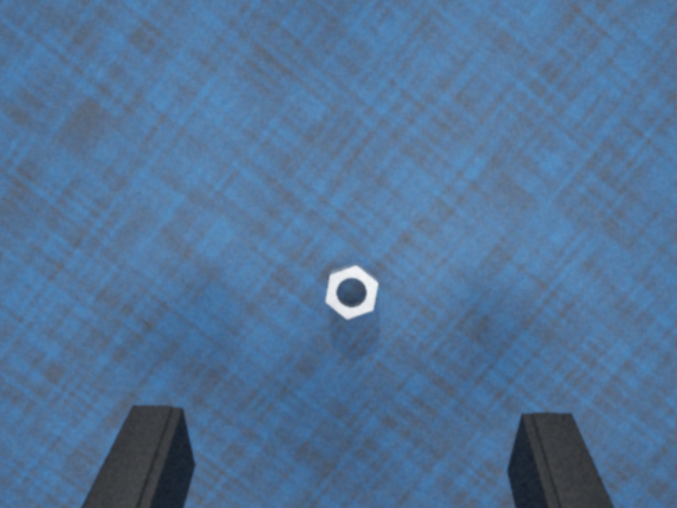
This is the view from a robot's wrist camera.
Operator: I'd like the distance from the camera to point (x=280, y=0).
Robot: About 0.189 m.
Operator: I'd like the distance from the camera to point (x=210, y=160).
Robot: About 0.199 m.
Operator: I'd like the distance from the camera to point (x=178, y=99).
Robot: About 0.196 m.
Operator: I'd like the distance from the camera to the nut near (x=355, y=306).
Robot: About 0.199 m.
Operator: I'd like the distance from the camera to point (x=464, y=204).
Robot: About 0.199 m.
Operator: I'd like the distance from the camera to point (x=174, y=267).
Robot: About 0.205 m.
